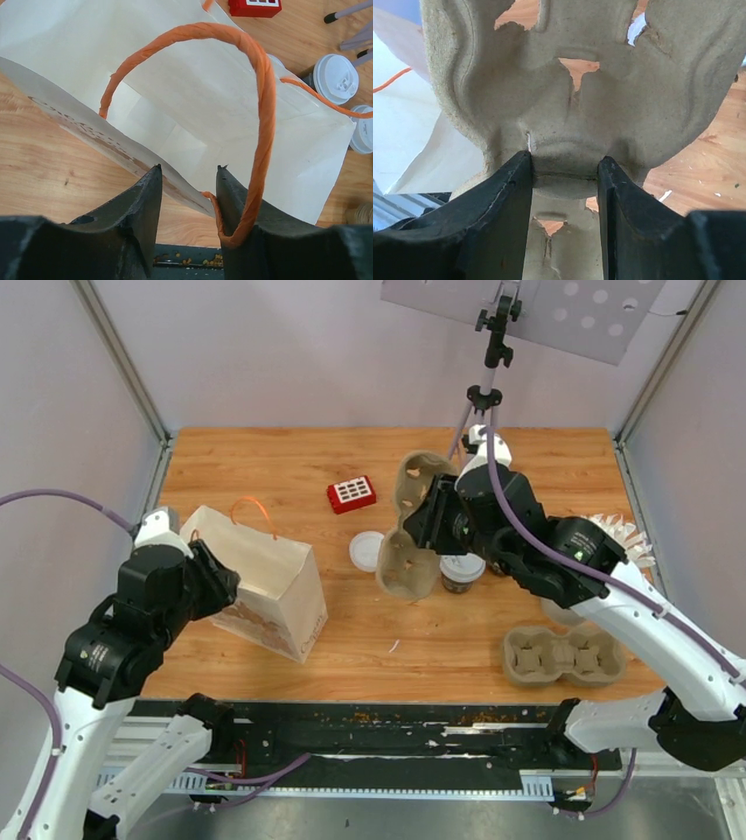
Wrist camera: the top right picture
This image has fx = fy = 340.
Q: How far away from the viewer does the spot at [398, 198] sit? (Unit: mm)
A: Around 720 mm.
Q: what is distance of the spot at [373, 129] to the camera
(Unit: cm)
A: Looks like 34.2 cm.
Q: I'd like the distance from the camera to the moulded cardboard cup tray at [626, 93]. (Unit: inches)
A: Looks like 5.7 in.
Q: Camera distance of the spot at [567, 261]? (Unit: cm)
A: I'd say 19.8 cm.
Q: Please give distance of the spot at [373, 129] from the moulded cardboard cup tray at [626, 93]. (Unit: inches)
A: They're about 11.4 in apart.
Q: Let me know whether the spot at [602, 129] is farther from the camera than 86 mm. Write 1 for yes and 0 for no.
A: 1
